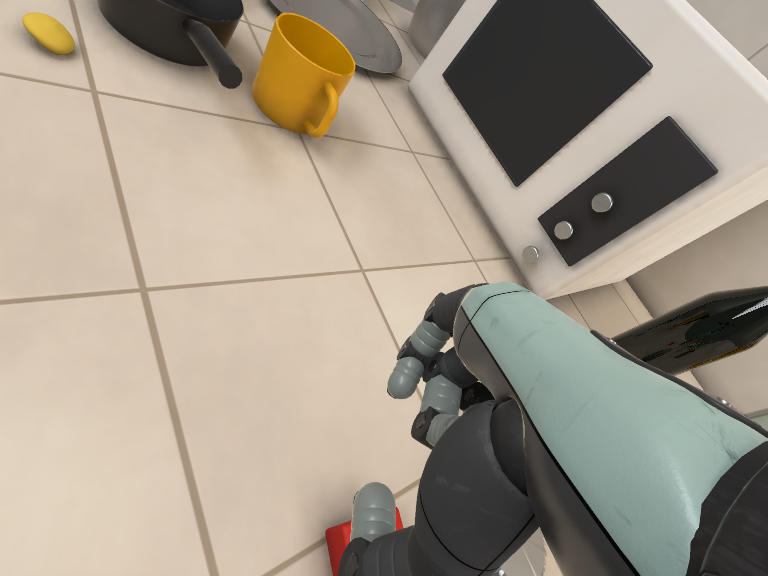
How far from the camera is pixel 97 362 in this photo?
26.9 centimetres

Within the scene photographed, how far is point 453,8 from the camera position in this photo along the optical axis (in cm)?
86.5

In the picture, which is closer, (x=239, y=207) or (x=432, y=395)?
(x=432, y=395)

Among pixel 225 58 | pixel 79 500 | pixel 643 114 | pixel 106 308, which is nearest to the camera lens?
pixel 79 500

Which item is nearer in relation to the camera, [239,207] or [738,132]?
[239,207]

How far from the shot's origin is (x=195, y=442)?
0.908ft

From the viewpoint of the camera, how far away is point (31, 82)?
0.350m

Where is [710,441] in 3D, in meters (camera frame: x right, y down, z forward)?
(0.053, 0.025, 0.065)

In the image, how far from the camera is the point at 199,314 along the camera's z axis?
32.5 centimetres

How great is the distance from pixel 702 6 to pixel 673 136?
0.578m

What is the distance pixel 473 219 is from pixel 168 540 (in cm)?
58.0

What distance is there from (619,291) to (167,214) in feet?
2.892

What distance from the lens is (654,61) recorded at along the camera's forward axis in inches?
19.39

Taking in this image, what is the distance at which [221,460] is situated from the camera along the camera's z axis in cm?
28.0

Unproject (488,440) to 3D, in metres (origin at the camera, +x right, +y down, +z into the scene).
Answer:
(0.024, 0.035, 0.092)

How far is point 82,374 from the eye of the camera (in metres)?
0.261

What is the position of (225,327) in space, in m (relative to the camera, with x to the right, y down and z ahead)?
(-0.131, 0.033, 0.332)

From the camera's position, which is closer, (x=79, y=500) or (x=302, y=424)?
(x=79, y=500)

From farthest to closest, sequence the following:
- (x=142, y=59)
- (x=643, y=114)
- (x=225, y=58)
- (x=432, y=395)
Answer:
(x=643, y=114)
(x=142, y=59)
(x=225, y=58)
(x=432, y=395)

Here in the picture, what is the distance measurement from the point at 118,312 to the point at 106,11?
355mm

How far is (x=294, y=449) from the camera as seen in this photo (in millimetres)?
312

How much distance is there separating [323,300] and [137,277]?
0.161m

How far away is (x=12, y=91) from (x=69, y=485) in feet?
1.065
